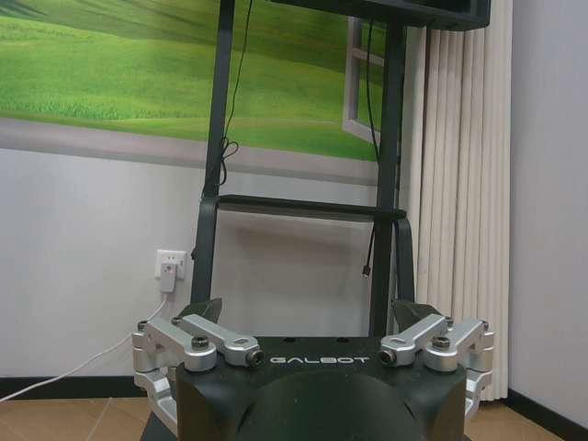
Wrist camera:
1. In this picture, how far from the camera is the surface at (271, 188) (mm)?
~1155 mm
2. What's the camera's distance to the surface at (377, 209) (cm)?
~89 cm
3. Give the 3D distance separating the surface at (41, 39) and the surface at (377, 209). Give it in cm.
~106 cm
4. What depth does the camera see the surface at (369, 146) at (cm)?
~123 cm
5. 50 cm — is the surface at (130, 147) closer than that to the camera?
nope
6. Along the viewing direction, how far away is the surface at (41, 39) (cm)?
~101 cm
